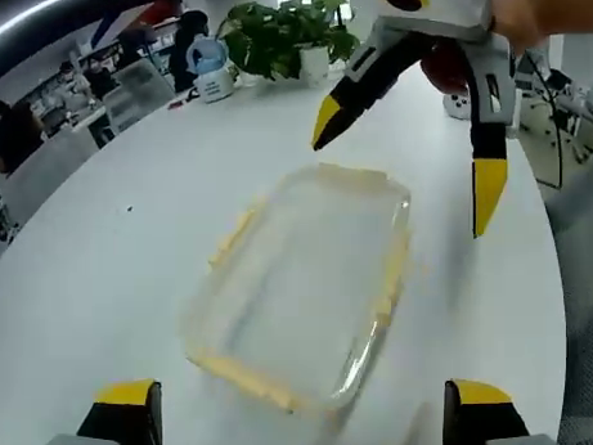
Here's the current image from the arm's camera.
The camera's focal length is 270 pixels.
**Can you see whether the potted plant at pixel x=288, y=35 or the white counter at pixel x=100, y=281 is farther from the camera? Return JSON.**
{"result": "potted plant"}

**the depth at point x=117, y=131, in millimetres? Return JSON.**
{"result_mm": 2122}

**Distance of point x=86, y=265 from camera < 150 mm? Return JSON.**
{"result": false}

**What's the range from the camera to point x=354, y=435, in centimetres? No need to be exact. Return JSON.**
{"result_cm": 14}

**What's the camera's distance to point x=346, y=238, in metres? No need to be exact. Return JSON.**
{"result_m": 0.27}

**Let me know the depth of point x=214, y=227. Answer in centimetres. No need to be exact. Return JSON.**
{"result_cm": 31}

